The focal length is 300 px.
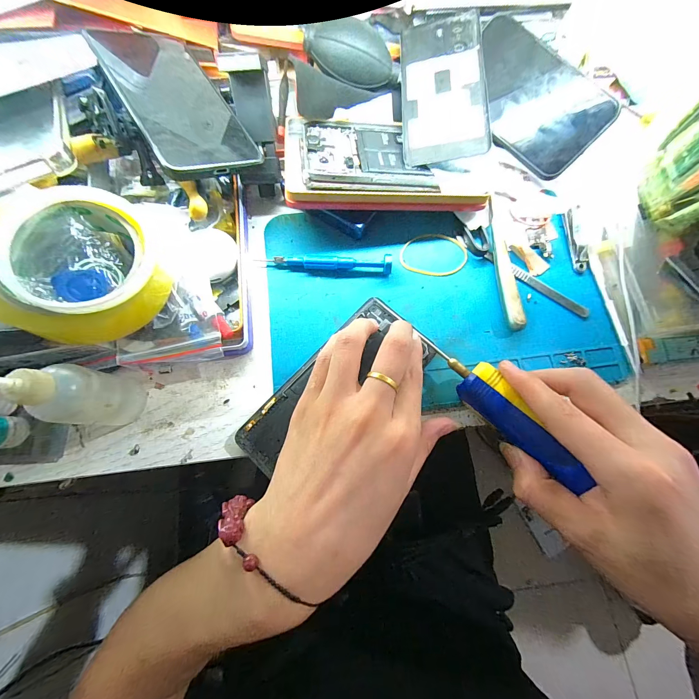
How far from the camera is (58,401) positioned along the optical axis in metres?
0.172

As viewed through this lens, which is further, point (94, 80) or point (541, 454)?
point (94, 80)

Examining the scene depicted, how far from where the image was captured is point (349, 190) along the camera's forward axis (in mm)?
256

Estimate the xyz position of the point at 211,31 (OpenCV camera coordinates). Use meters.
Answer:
(-0.130, -0.301, 0.284)

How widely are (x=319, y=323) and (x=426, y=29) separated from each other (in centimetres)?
31.4

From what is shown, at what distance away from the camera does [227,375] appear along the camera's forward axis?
247mm

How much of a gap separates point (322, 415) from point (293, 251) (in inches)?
6.65

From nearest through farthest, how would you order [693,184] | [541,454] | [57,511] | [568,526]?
[568,526] < [541,454] < [693,184] < [57,511]

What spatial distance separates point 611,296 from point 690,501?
0.181 m

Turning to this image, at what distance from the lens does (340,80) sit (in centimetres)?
27.2

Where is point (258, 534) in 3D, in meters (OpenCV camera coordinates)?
(-0.049, 0.100, 0.161)

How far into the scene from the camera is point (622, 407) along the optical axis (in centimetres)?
17.4

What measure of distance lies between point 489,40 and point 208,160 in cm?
28.3

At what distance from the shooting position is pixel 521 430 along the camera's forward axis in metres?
0.199

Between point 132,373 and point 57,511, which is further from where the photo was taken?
point 57,511

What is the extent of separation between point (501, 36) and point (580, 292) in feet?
0.806

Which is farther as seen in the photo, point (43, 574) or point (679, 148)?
point (43, 574)

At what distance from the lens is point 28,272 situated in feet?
0.606

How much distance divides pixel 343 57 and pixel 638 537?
40.3 cm

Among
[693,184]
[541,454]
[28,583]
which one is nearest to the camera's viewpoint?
[541,454]

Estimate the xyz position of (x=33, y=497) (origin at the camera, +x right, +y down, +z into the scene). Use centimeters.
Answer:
(-49.7, 23.3, 47.1)

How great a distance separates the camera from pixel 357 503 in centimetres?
16.0

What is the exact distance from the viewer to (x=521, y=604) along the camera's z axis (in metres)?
1.056
